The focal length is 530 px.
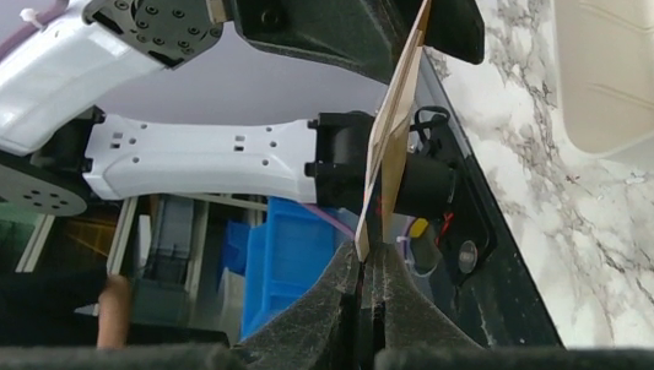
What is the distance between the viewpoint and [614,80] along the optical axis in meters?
0.290

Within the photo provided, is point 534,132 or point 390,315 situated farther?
point 534,132

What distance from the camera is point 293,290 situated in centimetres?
72.9

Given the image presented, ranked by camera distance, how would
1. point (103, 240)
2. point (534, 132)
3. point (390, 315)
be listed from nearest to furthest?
1. point (390, 315)
2. point (534, 132)
3. point (103, 240)

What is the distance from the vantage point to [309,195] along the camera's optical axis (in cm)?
47.9

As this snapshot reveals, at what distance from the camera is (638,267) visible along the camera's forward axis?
29.7 centimetres

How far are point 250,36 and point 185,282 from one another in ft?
7.938

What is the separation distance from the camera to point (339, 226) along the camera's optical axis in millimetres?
761

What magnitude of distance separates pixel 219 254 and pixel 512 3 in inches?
88.67

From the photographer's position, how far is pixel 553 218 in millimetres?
379

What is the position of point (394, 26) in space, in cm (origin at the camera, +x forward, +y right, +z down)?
(14.1, 1.8, -4.2)

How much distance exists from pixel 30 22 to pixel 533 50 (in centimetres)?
37.7

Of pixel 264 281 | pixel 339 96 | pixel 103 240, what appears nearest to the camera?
pixel 264 281

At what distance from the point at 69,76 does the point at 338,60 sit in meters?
0.270

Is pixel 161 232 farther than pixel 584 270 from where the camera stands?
Yes

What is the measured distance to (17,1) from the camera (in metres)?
0.676

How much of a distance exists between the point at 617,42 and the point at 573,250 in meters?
0.143

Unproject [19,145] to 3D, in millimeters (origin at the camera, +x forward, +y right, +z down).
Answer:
(439, -234, -31)

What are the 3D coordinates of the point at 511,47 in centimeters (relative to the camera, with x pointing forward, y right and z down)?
(47.9, 17.2, -12.9)

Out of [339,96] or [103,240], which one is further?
[103,240]

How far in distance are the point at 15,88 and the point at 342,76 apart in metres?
0.453

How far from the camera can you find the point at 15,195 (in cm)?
47.9

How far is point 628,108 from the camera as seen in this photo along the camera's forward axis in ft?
0.942
